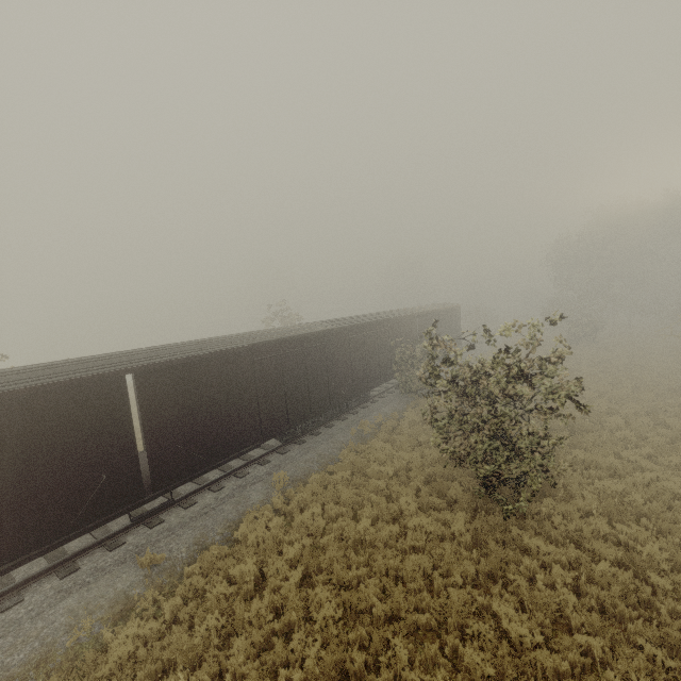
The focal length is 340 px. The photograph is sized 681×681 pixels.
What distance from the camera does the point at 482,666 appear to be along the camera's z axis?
18.4 feet

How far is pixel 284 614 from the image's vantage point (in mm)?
7027

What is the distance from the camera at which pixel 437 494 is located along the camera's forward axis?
1109 centimetres

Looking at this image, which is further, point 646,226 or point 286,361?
point 646,226

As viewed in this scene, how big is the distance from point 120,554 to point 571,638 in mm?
10188

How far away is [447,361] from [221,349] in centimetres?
704

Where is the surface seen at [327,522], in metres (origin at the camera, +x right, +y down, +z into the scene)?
(-0.41, 5.58, 10.41)

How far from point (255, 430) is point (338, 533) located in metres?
4.50

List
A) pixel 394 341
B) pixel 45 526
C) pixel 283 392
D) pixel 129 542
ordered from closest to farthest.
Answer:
pixel 45 526, pixel 129 542, pixel 283 392, pixel 394 341

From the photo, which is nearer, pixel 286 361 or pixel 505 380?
pixel 505 380

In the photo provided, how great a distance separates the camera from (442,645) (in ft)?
21.4

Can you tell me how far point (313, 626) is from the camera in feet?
21.2

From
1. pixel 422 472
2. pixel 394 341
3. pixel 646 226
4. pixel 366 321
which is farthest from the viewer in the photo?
pixel 646 226

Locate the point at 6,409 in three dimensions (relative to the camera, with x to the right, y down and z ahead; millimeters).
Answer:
(-6823, 1404, 6965)

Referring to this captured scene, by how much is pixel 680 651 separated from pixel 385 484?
6.92m

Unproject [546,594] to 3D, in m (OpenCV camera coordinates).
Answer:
(4.24, 5.22, 7.01)

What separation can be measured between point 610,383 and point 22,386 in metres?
26.4

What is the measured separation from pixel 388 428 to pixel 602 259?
33.7 metres

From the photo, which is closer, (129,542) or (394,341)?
(129,542)

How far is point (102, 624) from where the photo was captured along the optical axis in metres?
7.27

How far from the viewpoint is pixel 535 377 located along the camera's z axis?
8.55 meters

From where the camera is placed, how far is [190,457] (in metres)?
10.1
